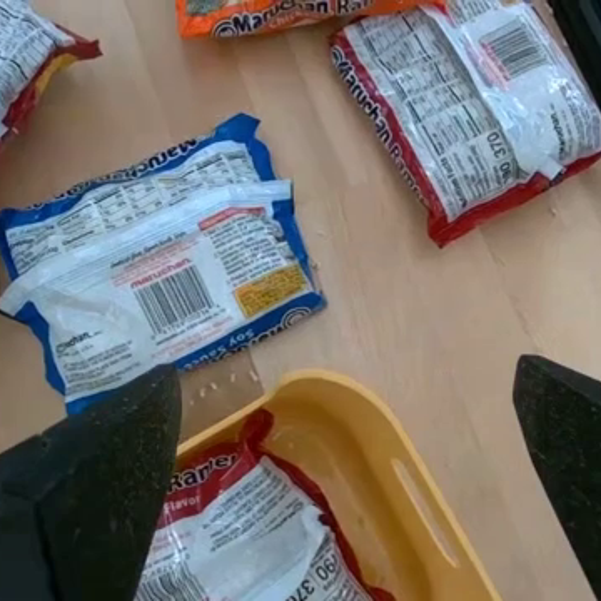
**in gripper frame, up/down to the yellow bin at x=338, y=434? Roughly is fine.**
down 4 inches

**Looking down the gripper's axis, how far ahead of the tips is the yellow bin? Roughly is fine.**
approx. 5 inches

